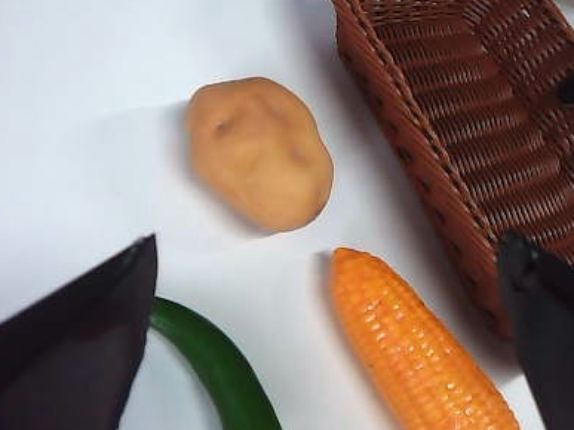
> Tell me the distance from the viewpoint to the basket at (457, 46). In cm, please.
About 51.2 centimetres from the camera.
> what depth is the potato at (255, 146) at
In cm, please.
The camera is 33.1 centimetres from the potato at (255, 146).
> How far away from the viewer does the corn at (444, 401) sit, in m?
0.309 metres or so.
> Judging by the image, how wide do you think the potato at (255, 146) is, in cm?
8.9 centimetres
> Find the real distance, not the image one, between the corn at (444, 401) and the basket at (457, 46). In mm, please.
Straight line: 278 millimetres.
